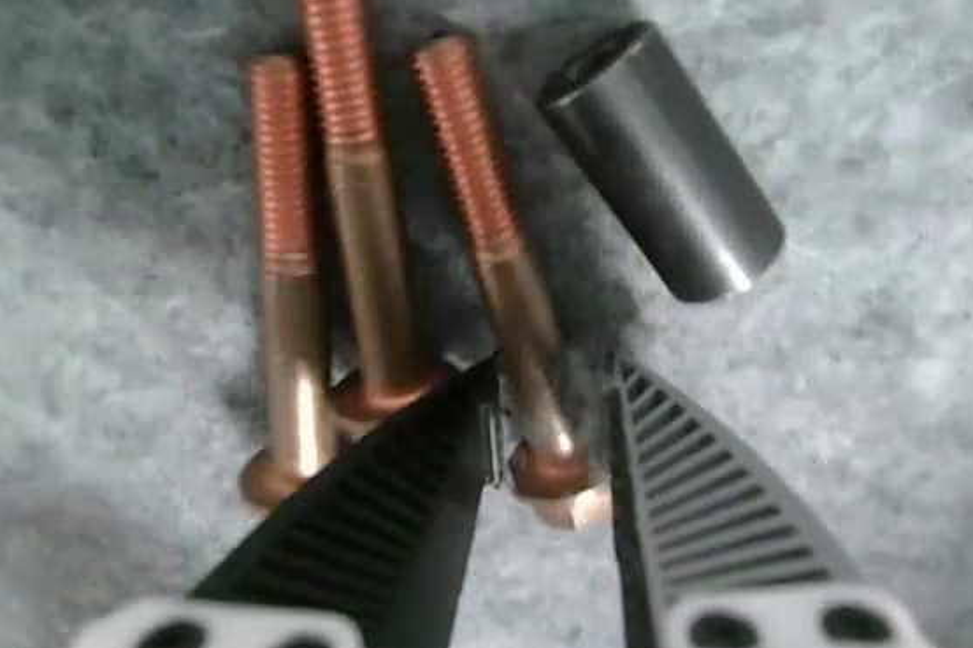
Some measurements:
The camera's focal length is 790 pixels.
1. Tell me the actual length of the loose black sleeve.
about 3.9 centimetres
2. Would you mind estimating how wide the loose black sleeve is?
about 1.7 centimetres
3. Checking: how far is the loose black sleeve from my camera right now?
about 9.9 centimetres
